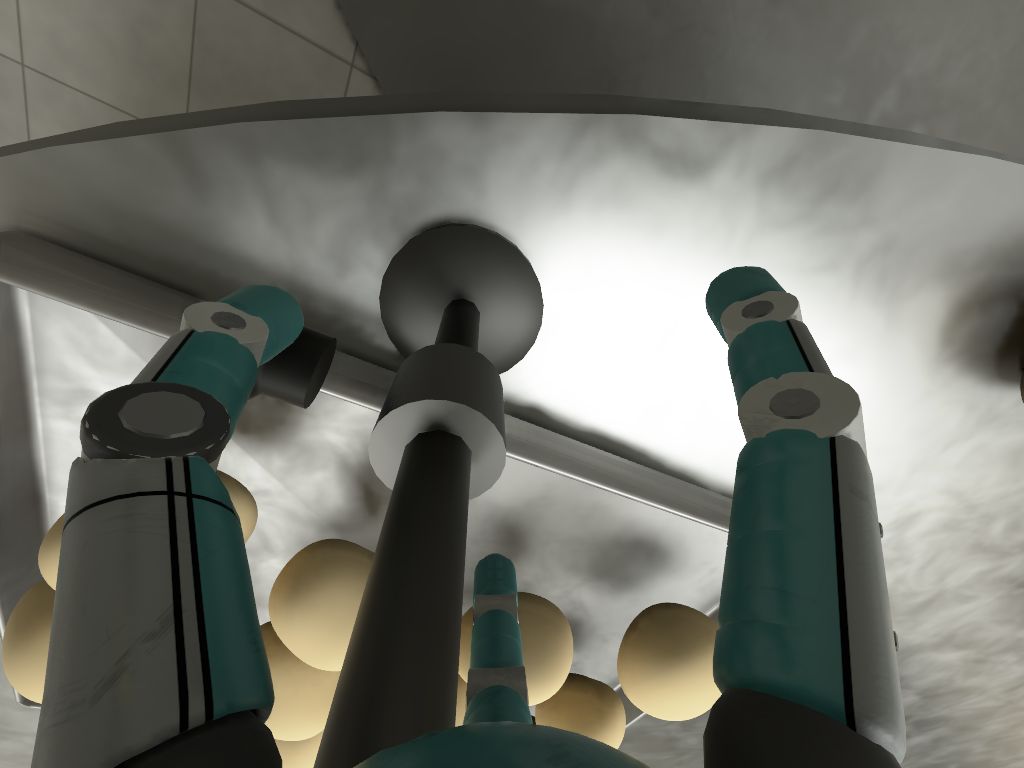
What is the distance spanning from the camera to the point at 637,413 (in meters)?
0.299

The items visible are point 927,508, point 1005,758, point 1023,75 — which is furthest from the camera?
point 1023,75

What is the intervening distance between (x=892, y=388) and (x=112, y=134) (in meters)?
0.555

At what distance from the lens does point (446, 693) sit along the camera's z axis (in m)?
0.068

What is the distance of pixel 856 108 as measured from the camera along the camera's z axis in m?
0.923

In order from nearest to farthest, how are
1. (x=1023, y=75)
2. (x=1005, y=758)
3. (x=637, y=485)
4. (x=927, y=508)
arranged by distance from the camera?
(x=637, y=485)
(x=927, y=508)
(x=1005, y=758)
(x=1023, y=75)

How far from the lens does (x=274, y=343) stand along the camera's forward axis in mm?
101

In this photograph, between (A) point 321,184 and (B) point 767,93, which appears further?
(B) point 767,93

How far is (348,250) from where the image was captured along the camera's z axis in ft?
0.755

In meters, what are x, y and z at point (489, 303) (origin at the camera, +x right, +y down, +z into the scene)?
(-0.013, -0.048, 0.235)

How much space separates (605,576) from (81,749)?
0.409m

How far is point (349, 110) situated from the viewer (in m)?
0.242

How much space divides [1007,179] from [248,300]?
0.385 metres

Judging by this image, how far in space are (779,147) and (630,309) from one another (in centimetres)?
11.3

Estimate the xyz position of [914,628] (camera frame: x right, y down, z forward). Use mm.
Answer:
(488, 296, 482)

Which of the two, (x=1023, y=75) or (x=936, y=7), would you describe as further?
(x=1023, y=75)

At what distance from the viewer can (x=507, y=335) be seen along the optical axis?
24.6cm

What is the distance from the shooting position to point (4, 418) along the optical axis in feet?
0.821

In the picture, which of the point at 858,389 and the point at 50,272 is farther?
the point at 858,389

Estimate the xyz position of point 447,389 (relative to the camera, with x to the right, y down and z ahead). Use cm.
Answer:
(-2.0, 0.2, 12.3)

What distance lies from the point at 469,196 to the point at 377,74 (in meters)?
0.883

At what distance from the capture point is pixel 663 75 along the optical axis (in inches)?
34.41

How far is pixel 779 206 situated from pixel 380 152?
22.4 centimetres
